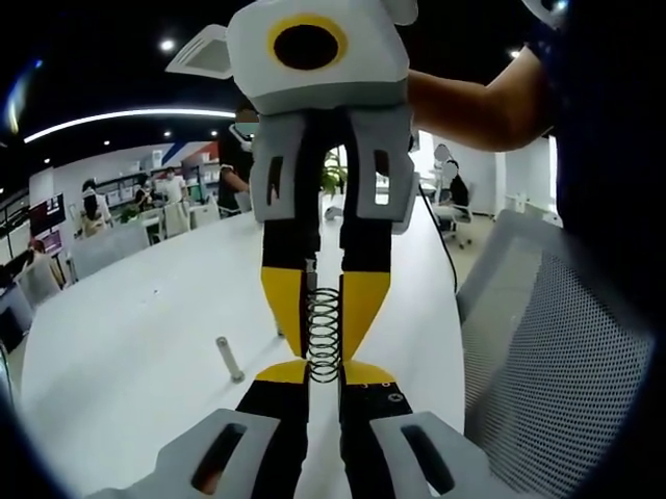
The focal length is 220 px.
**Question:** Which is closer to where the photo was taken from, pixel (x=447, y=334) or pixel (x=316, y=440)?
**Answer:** pixel (x=316, y=440)

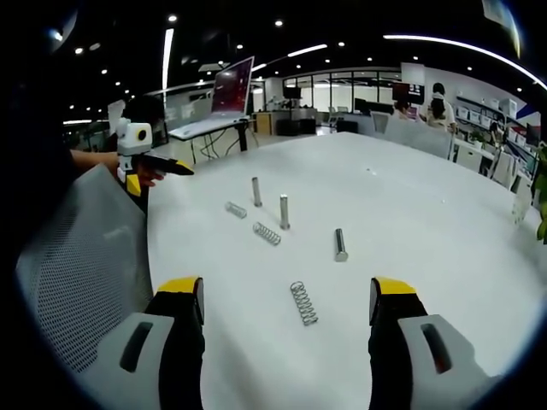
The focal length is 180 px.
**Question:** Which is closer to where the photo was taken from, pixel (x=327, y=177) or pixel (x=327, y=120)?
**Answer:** pixel (x=327, y=177)

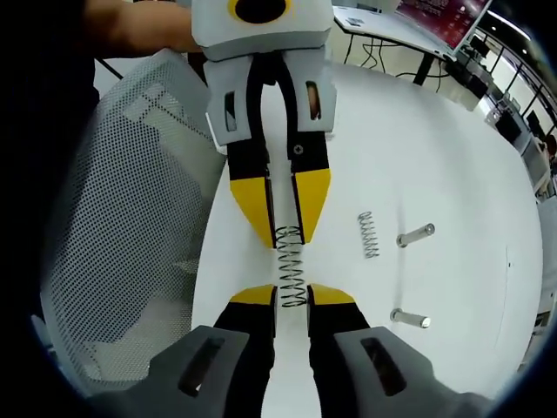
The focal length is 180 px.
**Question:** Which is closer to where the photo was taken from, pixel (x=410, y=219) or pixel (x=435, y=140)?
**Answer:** pixel (x=410, y=219)

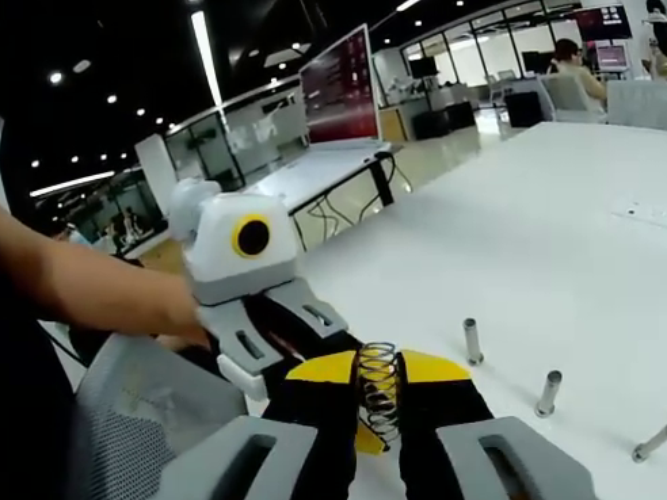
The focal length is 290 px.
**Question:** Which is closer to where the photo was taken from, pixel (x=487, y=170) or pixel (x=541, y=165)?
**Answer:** pixel (x=541, y=165)

